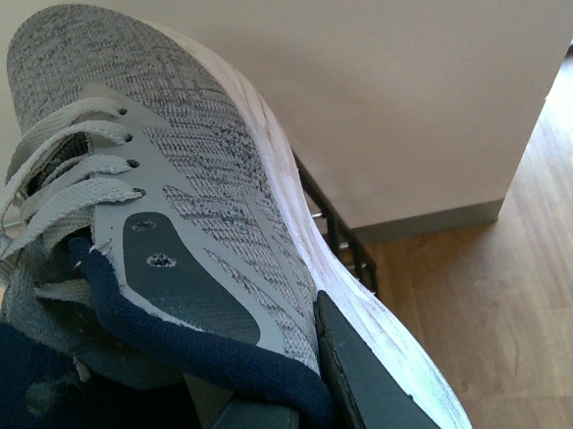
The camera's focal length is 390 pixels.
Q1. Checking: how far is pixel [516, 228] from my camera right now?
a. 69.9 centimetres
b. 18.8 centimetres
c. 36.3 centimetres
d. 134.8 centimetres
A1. a

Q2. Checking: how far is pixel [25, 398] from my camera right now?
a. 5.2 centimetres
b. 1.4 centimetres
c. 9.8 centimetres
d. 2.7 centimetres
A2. c

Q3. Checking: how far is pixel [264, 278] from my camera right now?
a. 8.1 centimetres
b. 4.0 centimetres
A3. a

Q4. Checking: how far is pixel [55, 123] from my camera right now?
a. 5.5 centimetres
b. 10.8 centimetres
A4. b

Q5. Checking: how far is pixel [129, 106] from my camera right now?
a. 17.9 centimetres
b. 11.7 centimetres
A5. b

